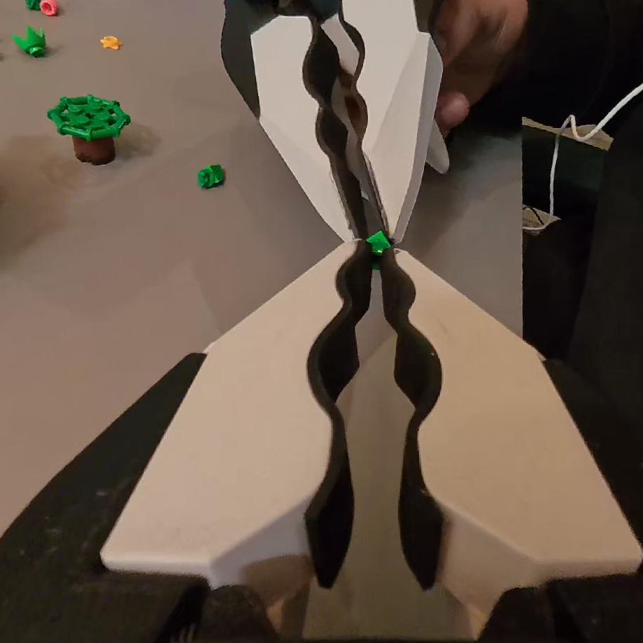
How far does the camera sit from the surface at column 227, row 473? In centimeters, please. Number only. 7.7
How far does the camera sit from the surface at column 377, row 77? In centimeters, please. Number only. 16.6
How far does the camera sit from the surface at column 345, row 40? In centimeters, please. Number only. 21.5
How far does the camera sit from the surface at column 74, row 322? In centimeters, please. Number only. 20.5
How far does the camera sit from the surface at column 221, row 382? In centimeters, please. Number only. 9.2
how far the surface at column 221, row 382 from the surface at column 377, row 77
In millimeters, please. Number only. 116
